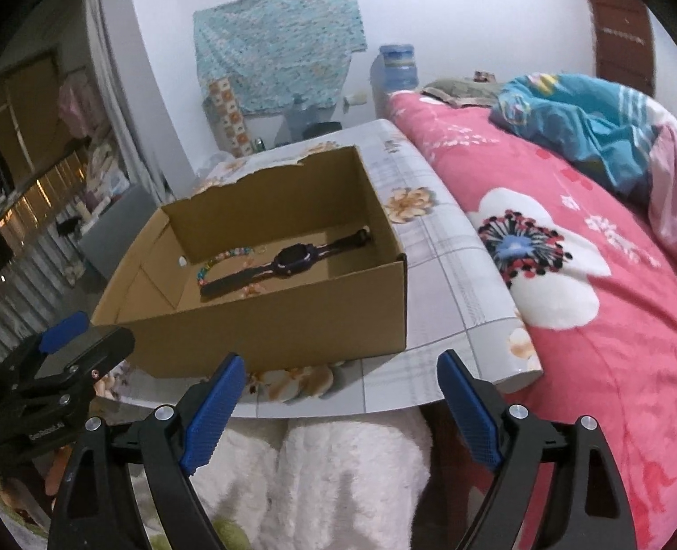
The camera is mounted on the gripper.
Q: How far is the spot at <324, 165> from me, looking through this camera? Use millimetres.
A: around 315 millimetres
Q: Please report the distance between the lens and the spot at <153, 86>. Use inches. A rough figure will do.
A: around 45 inches
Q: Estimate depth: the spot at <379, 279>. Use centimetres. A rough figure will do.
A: around 16 centimetres
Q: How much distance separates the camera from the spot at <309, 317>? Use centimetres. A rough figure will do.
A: around 18 centimetres
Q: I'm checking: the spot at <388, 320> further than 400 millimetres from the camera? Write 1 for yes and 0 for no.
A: 0
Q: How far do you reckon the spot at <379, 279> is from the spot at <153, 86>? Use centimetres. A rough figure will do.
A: around 200 centimetres
